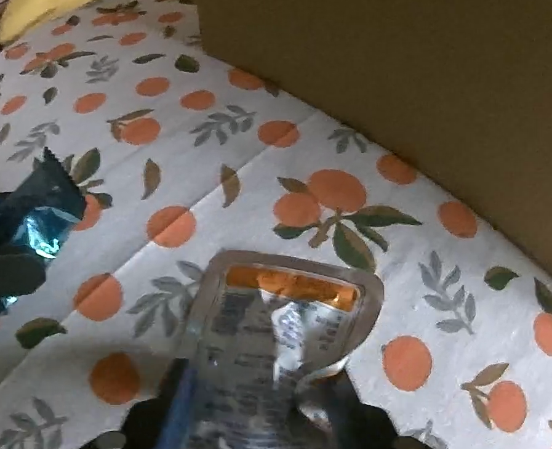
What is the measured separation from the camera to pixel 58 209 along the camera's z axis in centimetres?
10.5

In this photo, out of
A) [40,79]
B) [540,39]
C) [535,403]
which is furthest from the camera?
[40,79]

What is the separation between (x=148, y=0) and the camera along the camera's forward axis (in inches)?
11.65

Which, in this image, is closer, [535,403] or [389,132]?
[535,403]

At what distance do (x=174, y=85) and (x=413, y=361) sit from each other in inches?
7.60

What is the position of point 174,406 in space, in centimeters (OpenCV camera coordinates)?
(-2.5, 4.5, 8.4)

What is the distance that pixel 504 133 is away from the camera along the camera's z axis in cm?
13.0

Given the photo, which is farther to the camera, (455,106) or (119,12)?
(119,12)

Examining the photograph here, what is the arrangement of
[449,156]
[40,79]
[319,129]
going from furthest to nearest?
[40,79] → [319,129] → [449,156]

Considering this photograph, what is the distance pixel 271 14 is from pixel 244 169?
83 mm

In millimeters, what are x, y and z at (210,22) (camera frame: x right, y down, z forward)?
(-38, -125, 207)

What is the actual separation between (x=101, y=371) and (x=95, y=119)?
0.466 feet

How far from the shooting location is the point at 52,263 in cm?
14.1

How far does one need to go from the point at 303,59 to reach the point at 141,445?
0.180m

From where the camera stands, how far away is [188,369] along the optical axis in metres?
0.101

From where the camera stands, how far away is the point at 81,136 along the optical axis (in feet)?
0.608

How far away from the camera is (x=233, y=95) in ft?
0.676

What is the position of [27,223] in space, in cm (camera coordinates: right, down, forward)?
(-8.0, -0.3, 10.4)

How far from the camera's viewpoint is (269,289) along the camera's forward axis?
0.125 metres

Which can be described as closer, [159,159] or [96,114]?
[159,159]

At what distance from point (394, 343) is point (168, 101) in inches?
6.70

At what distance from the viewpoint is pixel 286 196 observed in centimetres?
16.6
